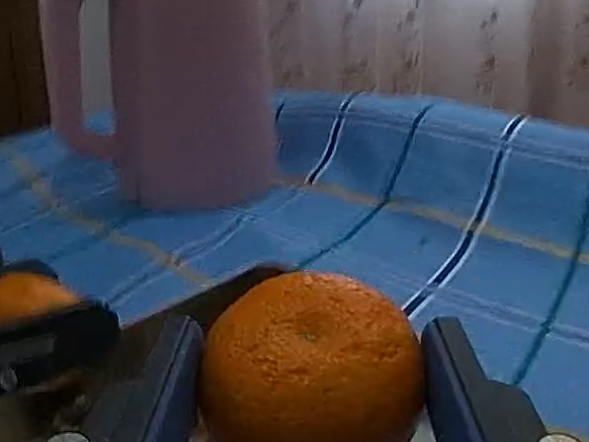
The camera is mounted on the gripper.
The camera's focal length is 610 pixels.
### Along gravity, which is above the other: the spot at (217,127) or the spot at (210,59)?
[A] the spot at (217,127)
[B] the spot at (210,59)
[B] the spot at (210,59)

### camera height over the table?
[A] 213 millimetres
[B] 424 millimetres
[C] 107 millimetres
[A] 213 millimetres

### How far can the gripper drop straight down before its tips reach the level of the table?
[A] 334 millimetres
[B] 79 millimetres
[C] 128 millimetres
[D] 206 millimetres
[C] 128 millimetres

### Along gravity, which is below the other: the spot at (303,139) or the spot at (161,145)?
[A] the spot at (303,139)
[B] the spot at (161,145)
[A] the spot at (303,139)

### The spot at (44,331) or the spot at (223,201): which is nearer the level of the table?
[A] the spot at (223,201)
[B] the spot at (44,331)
[A] the spot at (223,201)

